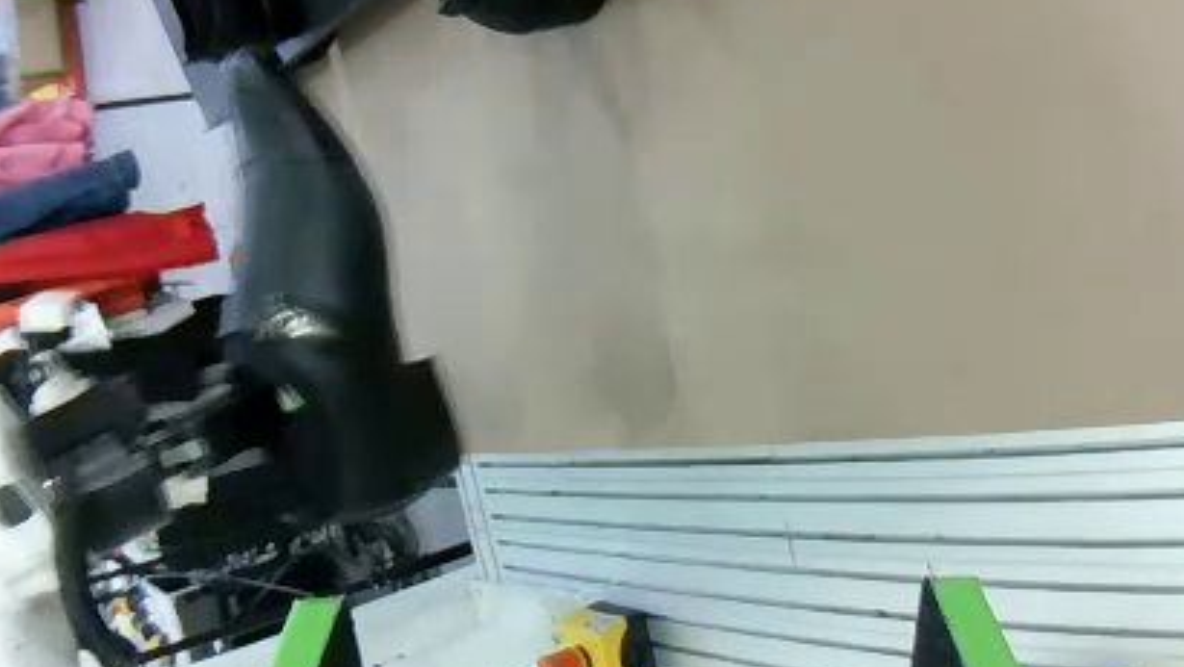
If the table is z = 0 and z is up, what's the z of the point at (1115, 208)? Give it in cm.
0.0

